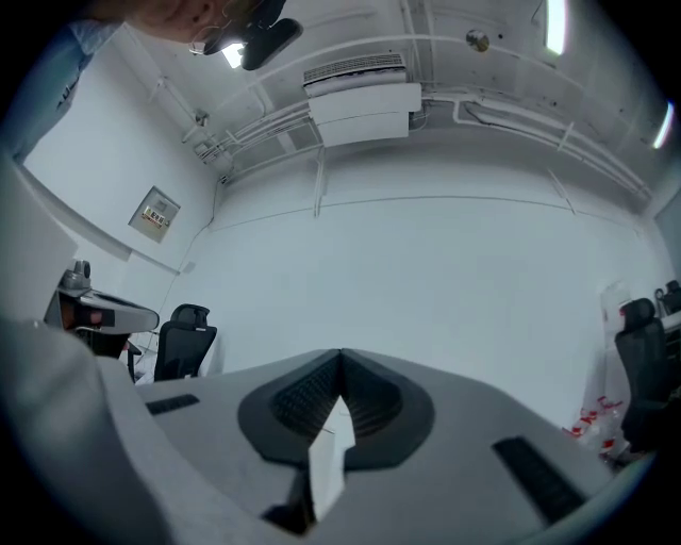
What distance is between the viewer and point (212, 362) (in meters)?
0.963

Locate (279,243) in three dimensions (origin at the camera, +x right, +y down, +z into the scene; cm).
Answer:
(-50.1, -23.5, 122.0)

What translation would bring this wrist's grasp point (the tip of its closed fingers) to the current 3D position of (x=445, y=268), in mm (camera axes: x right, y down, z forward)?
(585, -75, 708)

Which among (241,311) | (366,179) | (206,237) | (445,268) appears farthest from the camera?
(206,237)

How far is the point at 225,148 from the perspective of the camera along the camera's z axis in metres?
1.433

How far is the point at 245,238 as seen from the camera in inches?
54.21

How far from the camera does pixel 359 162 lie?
4.621 feet

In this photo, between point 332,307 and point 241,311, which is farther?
point 241,311

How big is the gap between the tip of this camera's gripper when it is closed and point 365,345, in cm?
75.3

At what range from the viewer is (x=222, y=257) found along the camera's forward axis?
1.380 meters

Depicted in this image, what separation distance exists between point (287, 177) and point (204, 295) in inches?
59.71

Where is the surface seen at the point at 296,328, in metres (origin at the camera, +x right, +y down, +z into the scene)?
(-0.273, 0.331, 0.909)

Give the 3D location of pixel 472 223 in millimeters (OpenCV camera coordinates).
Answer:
(859, -328, 865)

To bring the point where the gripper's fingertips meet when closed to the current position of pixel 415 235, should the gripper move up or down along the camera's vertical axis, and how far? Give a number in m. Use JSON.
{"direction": "up", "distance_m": 0.284}

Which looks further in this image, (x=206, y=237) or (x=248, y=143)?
(x=206, y=237)

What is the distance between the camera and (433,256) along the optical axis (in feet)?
2.826

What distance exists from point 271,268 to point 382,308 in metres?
0.827

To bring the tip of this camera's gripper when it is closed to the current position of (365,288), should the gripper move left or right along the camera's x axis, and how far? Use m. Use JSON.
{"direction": "right", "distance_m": 0.137}

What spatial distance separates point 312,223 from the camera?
1209mm

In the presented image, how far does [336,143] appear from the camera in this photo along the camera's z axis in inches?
50.96

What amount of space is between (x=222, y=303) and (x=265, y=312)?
1.625 feet

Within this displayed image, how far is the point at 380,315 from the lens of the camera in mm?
818

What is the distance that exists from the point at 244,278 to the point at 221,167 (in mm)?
1810

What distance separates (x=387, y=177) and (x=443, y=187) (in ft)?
1.500

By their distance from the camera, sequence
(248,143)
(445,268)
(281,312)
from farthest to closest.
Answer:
(248,143) > (281,312) > (445,268)

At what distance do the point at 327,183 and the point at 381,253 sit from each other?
91.2 cm

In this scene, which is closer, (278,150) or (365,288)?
(365,288)
